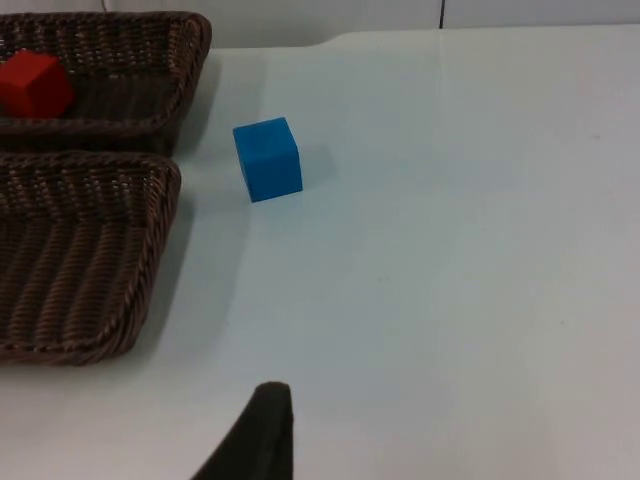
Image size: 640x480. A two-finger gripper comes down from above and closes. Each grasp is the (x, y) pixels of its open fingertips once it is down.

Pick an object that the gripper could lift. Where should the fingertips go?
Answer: [[230, 175], [306, 156]]

